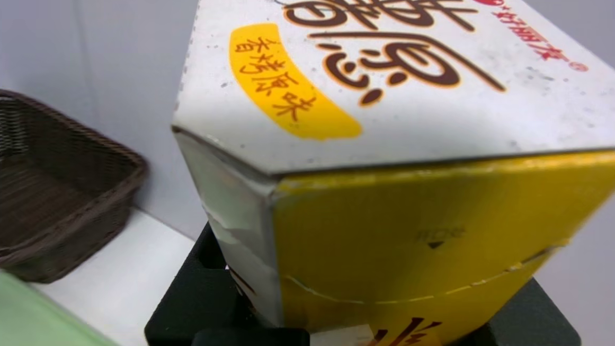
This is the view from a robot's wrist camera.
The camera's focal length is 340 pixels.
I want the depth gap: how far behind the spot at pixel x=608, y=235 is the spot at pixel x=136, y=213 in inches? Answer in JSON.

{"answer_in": 10.2}

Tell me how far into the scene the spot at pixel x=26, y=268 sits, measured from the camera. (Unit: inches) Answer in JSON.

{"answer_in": 14.0}

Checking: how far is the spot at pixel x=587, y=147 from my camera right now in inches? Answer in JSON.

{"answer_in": 1.5}

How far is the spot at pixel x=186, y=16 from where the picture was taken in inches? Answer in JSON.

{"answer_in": 13.1}

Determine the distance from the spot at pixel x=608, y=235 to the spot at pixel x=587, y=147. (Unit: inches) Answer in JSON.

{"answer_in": 11.9}

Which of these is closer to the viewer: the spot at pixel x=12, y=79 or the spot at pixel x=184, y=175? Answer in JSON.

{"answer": "spot at pixel x=184, y=175"}

